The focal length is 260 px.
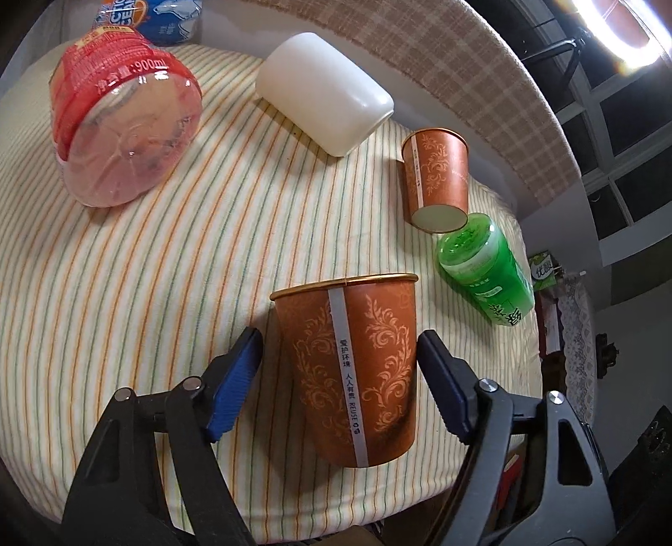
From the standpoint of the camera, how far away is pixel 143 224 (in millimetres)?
111

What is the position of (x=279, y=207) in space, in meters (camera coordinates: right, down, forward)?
(-0.038, -0.038, 0.162)

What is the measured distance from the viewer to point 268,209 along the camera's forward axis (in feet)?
0.517

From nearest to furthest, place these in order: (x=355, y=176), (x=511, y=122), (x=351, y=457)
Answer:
1. (x=351, y=457)
2. (x=355, y=176)
3. (x=511, y=122)

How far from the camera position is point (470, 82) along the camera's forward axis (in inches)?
9.16

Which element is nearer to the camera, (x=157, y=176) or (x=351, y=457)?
(x=351, y=457)

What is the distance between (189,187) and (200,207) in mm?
16

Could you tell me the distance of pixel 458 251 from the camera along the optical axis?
0.681 ft

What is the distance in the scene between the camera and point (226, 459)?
0.310ft

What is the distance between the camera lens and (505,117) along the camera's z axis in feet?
0.878

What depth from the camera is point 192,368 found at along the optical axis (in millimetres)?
105

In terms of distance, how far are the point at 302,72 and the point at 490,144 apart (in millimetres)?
324

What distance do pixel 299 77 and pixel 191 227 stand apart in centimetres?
12.5

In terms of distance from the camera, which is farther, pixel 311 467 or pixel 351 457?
pixel 311 467

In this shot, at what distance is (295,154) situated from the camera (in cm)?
18.4

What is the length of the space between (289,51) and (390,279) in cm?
17.2

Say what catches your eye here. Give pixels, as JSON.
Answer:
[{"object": "blue-labelled bottle", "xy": [157, 18]}]

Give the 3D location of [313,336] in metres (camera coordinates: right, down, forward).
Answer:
(-0.009, 0.026, 0.095)
